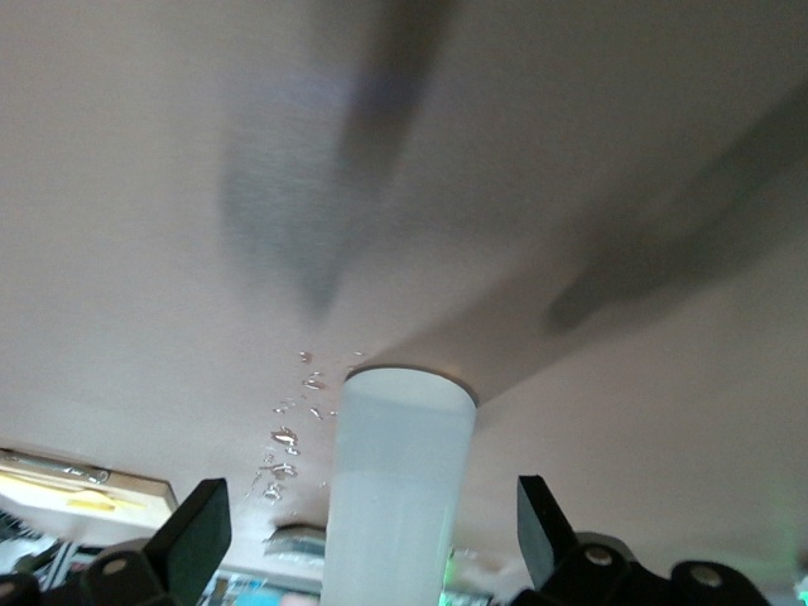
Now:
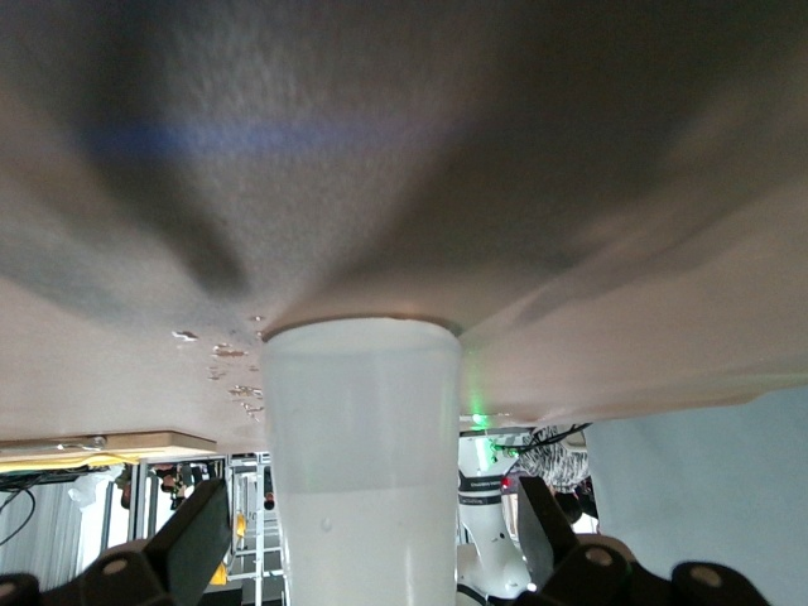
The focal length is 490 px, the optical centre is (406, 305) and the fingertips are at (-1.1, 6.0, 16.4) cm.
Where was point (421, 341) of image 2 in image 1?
[454, 405]
